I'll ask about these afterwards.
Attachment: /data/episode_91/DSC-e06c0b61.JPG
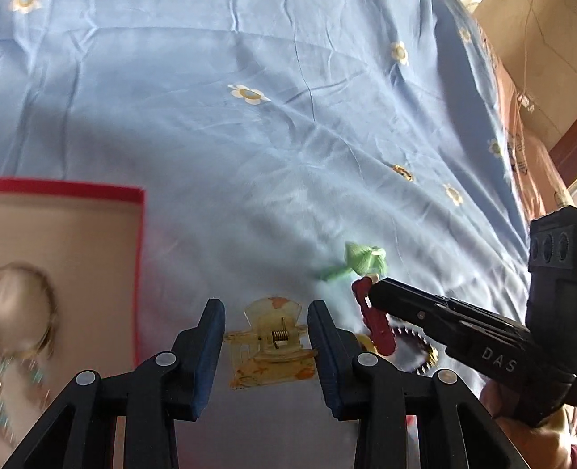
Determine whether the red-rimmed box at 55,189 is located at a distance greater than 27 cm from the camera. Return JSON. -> {"result": false}
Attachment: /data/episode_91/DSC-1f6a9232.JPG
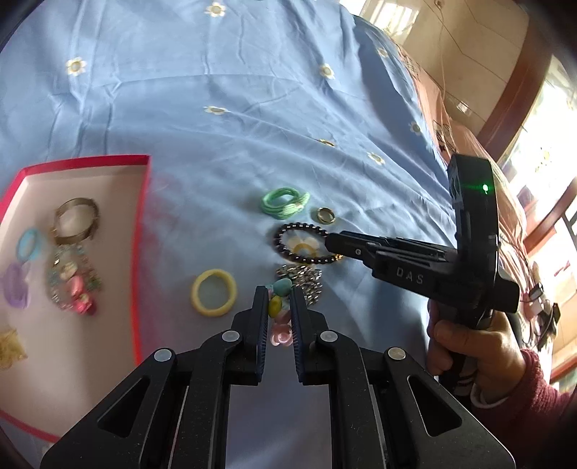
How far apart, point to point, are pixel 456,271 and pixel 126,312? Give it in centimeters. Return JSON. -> {"result_cm": 23.4}
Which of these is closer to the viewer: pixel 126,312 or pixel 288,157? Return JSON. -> {"result": "pixel 126,312"}
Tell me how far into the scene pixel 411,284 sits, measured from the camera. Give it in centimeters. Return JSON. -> {"result_cm": 12.0}
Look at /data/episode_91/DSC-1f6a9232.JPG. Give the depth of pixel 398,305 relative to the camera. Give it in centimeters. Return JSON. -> {"result_cm": 19.5}
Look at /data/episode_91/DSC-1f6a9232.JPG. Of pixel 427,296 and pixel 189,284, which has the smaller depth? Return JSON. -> {"result": "pixel 427,296"}
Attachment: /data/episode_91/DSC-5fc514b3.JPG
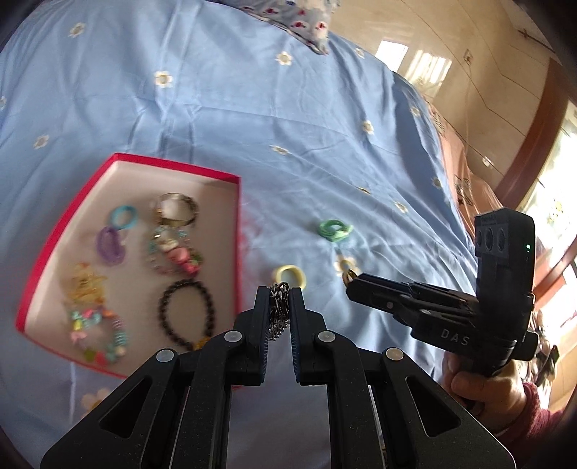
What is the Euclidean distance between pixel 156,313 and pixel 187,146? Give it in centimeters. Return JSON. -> {"result_cm": 31.7}
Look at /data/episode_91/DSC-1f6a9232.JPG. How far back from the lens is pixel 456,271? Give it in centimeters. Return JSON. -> {"result_cm": 10.7}
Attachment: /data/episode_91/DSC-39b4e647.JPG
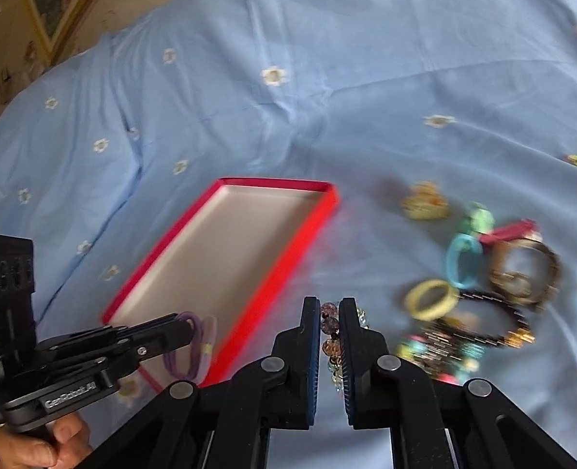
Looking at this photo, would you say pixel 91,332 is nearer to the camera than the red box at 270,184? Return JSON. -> {"result": true}
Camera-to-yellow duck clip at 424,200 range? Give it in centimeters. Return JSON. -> {"result_cm": 25.3}
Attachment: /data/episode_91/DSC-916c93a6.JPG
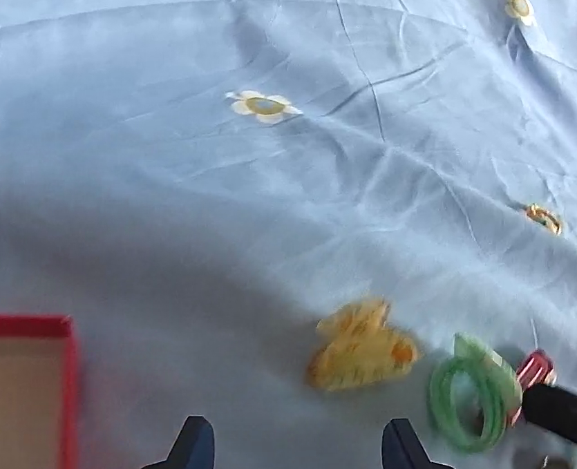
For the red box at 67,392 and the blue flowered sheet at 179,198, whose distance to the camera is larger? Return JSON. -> {"result": "blue flowered sheet"}
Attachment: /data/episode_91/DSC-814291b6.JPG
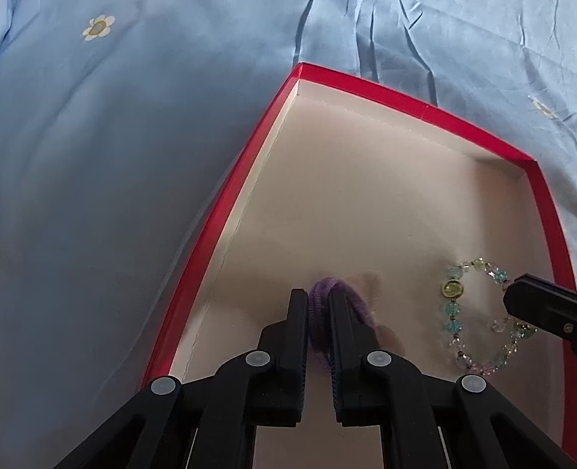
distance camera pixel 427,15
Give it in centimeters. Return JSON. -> {"result_cm": 28.8}
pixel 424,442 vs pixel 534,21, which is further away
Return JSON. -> {"result": "pixel 534,21"}
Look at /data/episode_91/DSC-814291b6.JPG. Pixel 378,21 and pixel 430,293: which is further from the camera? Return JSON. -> {"result": "pixel 378,21"}
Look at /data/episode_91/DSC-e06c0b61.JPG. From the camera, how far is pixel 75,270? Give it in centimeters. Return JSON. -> {"result_cm": 12.8}
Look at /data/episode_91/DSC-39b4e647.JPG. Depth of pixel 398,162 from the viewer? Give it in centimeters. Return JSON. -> {"result_cm": 32.7}
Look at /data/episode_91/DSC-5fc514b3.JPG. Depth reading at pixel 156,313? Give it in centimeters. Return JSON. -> {"result_cm": 17.3}
